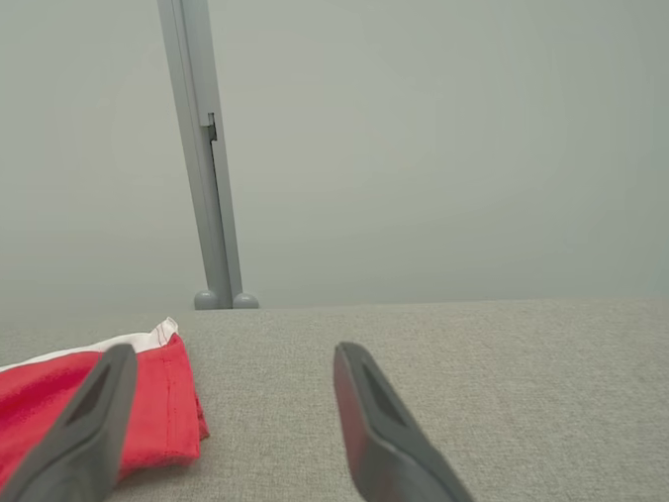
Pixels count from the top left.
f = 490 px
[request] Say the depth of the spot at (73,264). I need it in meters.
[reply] ~0.726 m
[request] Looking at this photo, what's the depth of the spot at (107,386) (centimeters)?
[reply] ~8.3 cm
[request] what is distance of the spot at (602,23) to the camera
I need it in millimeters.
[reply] ~610 mm
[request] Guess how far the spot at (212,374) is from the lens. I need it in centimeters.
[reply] ~32.4 cm
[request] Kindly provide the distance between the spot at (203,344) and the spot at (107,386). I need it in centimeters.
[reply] ~29.4 cm
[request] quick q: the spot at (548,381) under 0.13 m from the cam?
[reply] no
